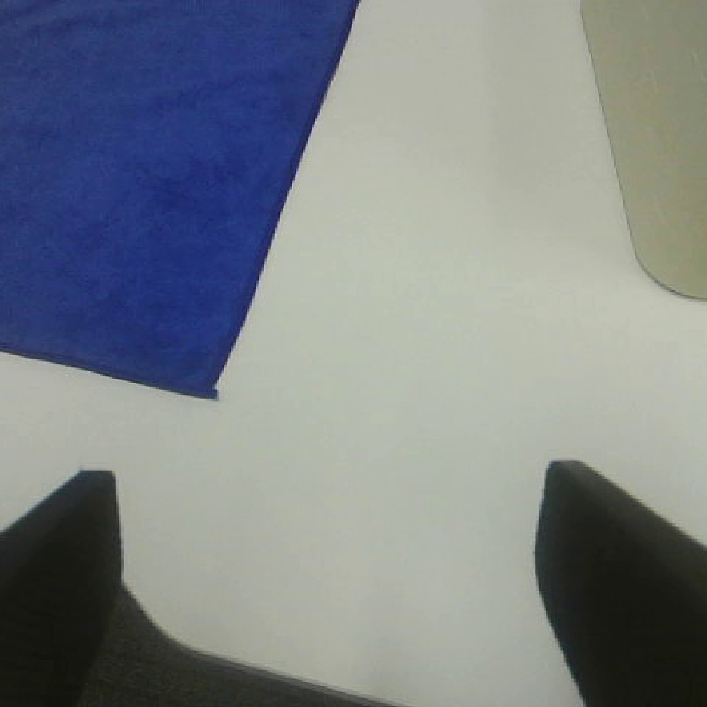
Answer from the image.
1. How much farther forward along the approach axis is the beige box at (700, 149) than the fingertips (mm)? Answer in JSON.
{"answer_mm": 257}
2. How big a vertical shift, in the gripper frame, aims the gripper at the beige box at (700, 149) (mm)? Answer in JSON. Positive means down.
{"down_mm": -25}
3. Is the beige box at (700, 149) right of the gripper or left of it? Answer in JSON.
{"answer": "right"}
